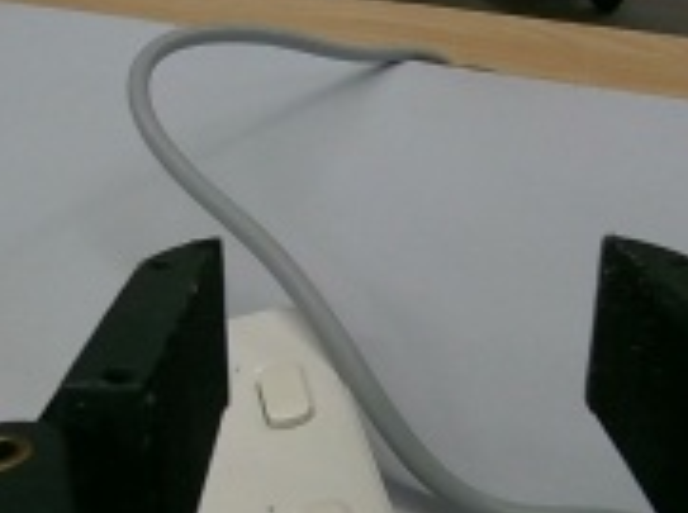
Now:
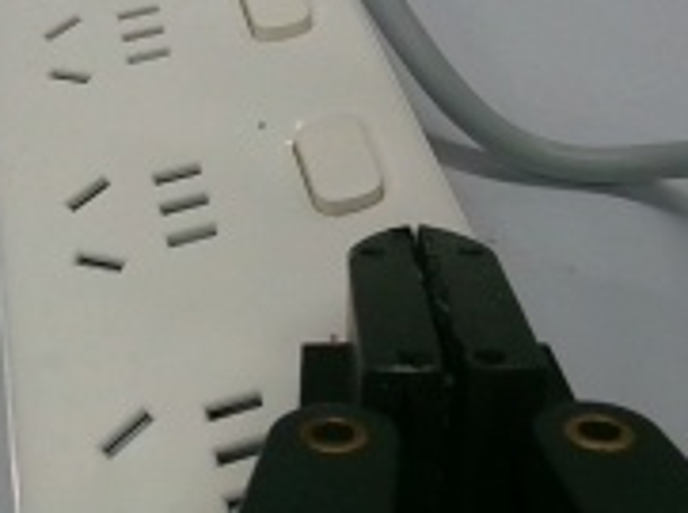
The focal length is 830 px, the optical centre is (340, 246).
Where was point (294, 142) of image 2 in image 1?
out of view
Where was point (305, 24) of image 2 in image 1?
[307, 415]
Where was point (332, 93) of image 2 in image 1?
[326, 479]
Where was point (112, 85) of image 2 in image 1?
hidden
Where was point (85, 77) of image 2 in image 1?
hidden
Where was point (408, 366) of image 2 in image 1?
out of view
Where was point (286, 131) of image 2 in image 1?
out of view
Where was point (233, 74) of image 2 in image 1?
[251, 460]
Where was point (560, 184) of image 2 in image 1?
out of view
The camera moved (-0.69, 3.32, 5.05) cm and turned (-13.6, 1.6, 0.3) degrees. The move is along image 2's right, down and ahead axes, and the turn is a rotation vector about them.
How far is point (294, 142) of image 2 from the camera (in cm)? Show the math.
In image 1: out of view, so can't triangulate
Estimated depth ≈ 13.3 cm
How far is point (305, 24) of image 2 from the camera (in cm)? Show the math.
In image 1: (307, 415)
Lens distortion: small
Without the rotation = (307, 415) rotated by (13.6, -1.6, -0.3) degrees = (285, 216)
Parallax in y = 216 - 24 = 192 px
Pixels from centre = 216 - 246 = -30 px
Depth = (focal length · move down - pixels from centre · move ahead) / parallax = (830 · 3.32 - (-30) · 5.05) / 192 = (2755.6 - (-151.5)) / 192 = 2907.1 / 192 = 15.1 cm
